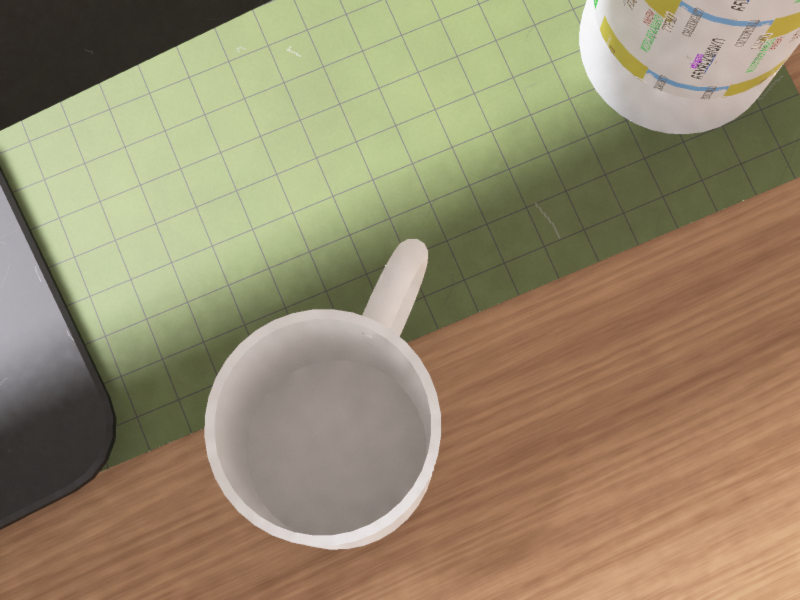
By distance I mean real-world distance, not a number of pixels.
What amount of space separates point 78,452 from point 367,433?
10.4cm

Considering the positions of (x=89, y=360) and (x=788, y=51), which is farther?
(x=89, y=360)

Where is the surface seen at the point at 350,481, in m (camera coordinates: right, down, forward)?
(-0.018, 0.065, 0.494)

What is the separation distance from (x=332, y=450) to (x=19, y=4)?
221mm

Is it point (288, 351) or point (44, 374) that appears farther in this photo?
point (44, 374)

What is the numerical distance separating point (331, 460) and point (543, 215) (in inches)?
4.78

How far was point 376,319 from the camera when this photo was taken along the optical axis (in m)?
0.430

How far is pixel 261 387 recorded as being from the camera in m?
0.481

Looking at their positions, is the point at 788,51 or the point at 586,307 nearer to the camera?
the point at 788,51

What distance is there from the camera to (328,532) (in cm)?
49.1

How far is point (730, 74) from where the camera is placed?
46.0 cm

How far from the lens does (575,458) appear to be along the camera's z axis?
0.501m

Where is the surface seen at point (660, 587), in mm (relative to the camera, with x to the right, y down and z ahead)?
(94, 103, 492)

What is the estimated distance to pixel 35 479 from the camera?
48.9 cm

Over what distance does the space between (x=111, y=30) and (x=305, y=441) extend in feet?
0.614

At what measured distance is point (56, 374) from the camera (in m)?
0.496

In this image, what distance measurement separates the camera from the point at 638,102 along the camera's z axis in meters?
0.504
